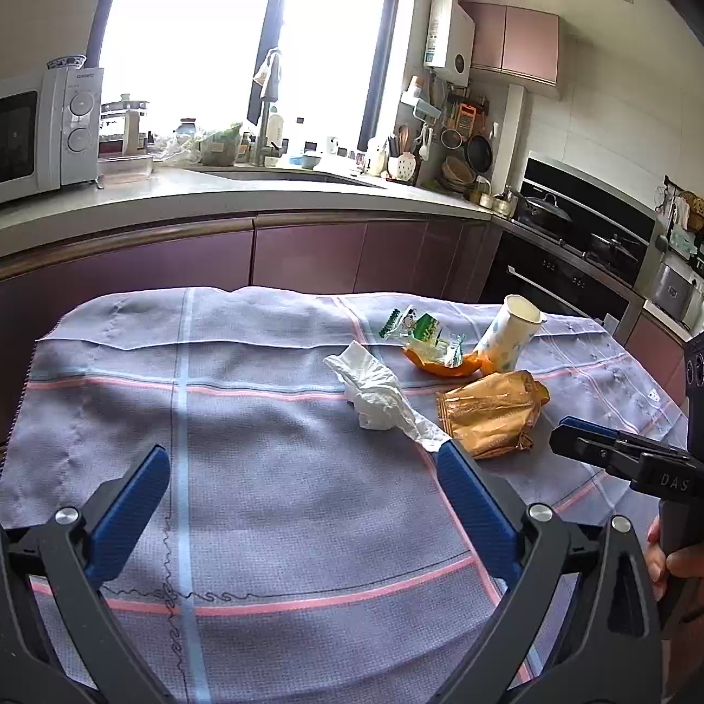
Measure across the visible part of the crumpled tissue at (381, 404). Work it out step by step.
Physical size: about 3.8 cm
Edge pixels: (359, 424), (400, 388)
Size in pixels = sqrt((400 - 359)^2 + (424 - 388)^2) = 55 px
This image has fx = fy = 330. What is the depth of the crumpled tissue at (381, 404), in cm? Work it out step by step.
Depth = focal length * physical size / size in pixels = 330 * 3.8 / 55 = 22.8 cm
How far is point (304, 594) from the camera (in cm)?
12.7
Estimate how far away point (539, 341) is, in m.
0.393
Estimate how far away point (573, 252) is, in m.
1.142
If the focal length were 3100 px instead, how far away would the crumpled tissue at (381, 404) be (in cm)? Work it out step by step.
Depth = focal length * physical size / size in pixels = 3100 * 3.8 / 55 = 214.2 cm
